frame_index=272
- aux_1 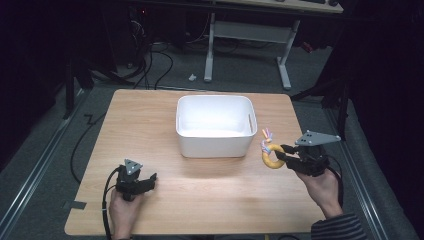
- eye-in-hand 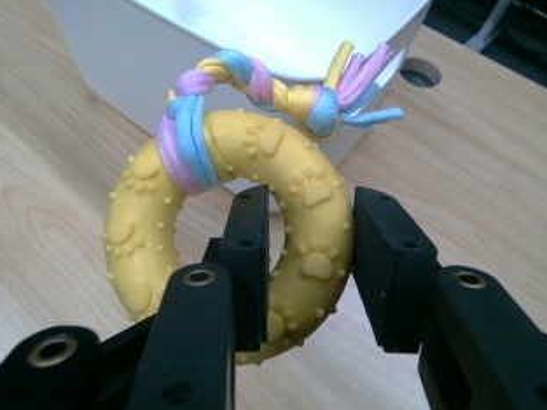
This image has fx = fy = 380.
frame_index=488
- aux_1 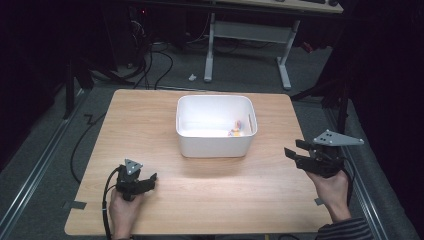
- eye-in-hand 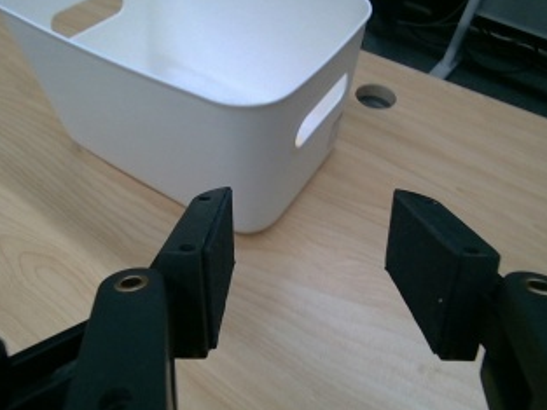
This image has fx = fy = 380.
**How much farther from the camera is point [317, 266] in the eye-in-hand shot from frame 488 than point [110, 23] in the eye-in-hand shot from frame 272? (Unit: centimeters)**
8.2 cm

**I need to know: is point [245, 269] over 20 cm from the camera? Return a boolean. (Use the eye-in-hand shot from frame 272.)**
false

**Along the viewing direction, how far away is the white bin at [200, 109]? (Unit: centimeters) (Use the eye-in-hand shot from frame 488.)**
22.3 cm

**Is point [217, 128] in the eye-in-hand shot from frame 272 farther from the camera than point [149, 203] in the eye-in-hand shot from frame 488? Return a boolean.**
false

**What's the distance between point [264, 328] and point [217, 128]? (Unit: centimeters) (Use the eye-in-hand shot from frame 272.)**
4.9 cm

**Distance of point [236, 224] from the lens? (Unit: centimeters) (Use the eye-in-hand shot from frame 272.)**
8.4 cm

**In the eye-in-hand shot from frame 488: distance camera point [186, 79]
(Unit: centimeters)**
45.7 cm

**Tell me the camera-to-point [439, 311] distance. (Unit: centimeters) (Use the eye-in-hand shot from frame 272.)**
6.7 cm

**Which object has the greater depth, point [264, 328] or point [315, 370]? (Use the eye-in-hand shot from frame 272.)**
point [315, 370]

